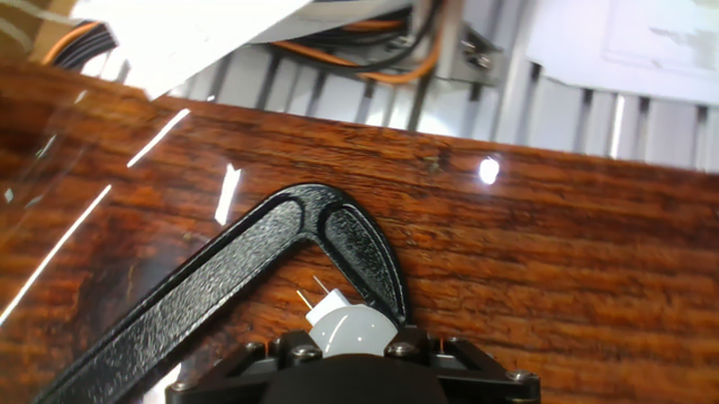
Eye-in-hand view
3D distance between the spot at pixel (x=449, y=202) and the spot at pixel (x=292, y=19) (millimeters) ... 170
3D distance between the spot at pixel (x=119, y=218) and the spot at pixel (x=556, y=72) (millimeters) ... 344
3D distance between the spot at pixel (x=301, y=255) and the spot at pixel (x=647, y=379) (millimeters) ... 239
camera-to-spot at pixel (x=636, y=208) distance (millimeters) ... 349
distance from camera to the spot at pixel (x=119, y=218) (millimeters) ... 380
